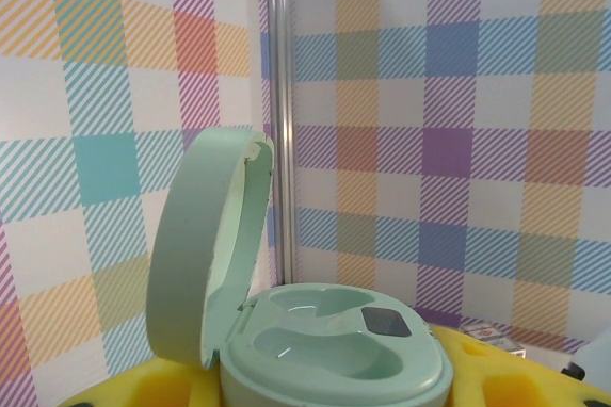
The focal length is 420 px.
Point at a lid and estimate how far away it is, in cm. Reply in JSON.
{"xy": [206, 246], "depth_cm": 6.0}
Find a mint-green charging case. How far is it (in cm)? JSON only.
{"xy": [320, 393], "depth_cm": 5.6}
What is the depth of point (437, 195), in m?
0.77
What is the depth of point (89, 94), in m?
0.52
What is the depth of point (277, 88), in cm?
84.9
